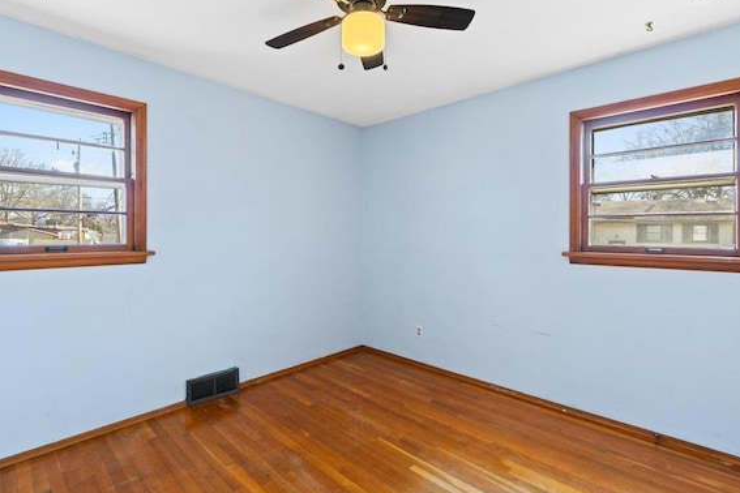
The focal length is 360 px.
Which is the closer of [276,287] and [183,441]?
[183,441]

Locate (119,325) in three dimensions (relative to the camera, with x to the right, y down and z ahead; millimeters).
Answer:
(-1758, 551, 2479)

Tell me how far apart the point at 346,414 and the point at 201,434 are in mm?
1019

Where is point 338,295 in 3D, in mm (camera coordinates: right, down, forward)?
(-360, 542, 4073)

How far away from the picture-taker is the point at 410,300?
387cm

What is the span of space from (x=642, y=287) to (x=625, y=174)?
2.67 ft

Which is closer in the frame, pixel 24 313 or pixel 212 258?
pixel 24 313

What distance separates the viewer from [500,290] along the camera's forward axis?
3228 millimetres

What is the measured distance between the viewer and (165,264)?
270 cm

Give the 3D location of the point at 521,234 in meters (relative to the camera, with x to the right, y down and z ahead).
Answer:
(1.25, -0.11, 3.11)

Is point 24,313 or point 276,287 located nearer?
point 24,313

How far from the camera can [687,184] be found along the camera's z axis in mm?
2487

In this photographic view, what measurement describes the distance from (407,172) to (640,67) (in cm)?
200

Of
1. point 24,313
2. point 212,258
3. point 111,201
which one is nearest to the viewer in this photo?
point 24,313

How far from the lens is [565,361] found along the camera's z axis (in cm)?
290

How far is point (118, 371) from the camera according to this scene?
2475 millimetres

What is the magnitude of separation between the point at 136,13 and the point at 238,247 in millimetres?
1780

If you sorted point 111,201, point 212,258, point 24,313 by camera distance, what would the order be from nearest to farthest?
point 24,313 < point 111,201 < point 212,258

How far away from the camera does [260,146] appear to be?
3294mm

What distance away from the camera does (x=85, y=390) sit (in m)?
2.34

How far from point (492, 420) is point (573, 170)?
1.97 meters

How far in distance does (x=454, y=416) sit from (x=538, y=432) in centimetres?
56

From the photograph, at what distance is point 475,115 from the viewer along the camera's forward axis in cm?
335
